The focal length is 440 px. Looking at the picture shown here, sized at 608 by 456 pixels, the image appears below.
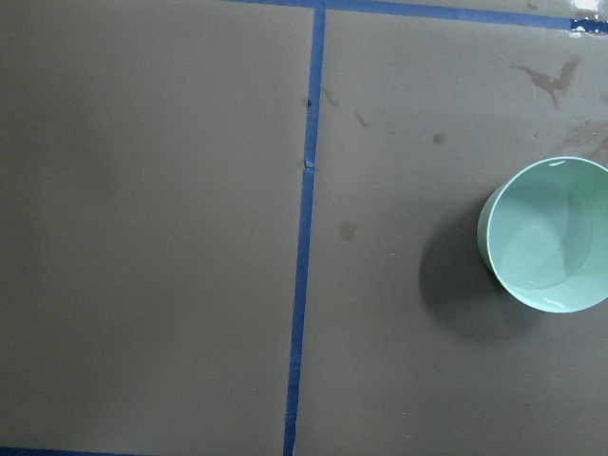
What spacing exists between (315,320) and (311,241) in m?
0.067

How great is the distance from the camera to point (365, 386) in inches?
14.86

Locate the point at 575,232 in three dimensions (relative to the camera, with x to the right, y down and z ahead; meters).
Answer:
(0.227, 0.001, 0.370)

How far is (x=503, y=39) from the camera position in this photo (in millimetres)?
365

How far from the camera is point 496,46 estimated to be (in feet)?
1.199

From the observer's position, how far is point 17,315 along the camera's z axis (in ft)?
1.193

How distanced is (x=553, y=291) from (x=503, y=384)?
9.1 cm

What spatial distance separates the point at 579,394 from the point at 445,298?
5.83 inches

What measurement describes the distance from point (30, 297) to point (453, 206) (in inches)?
14.13

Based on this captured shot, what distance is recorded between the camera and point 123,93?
1.173 feet

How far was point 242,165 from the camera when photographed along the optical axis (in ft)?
1.193

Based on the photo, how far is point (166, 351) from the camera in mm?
370

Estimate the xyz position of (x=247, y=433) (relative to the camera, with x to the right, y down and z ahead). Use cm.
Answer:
(-4.8, 17.3, 37.6)

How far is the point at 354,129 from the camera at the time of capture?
14.39 inches

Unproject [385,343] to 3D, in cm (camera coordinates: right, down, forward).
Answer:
(6.9, 9.6, 37.6)

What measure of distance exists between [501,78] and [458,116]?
4.8 centimetres

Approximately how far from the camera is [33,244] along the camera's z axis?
1.185 feet

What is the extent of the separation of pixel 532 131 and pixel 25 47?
16.57 inches
